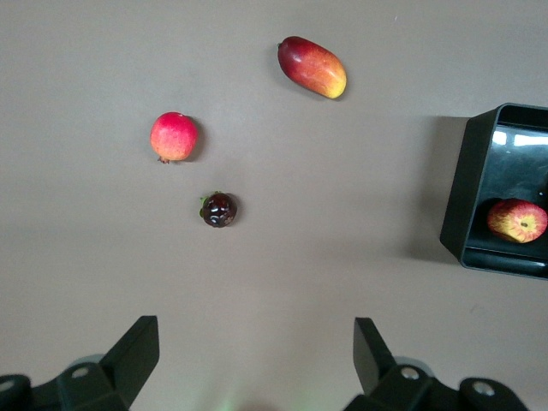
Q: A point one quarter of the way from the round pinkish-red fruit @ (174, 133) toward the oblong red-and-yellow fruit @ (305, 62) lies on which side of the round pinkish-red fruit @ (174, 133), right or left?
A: right
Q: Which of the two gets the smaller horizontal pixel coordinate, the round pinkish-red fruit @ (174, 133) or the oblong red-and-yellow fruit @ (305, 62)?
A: the round pinkish-red fruit
